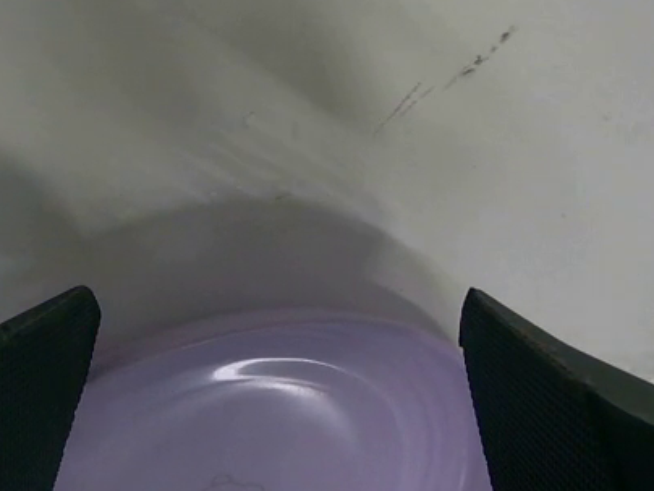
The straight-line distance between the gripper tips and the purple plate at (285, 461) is 8 cm.
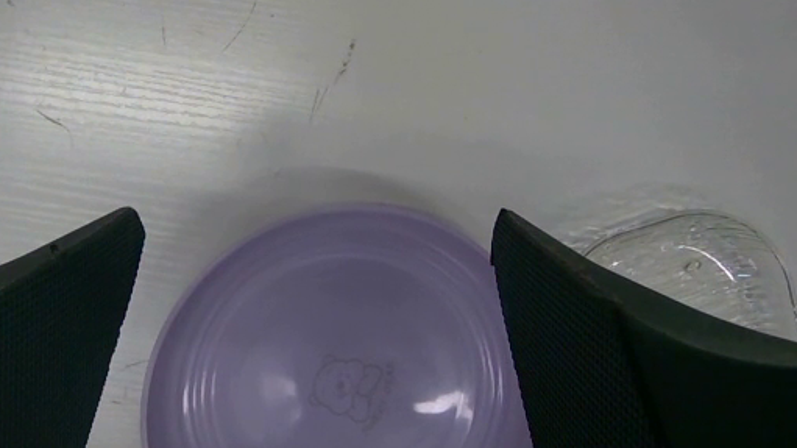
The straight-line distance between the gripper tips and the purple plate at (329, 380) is 19 cm.
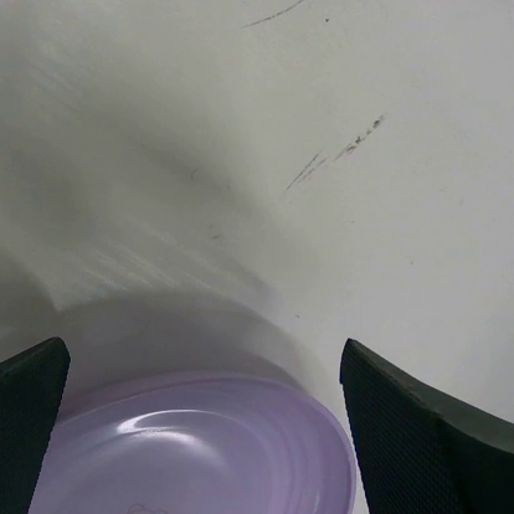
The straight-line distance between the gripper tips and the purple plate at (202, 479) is 9 cm.
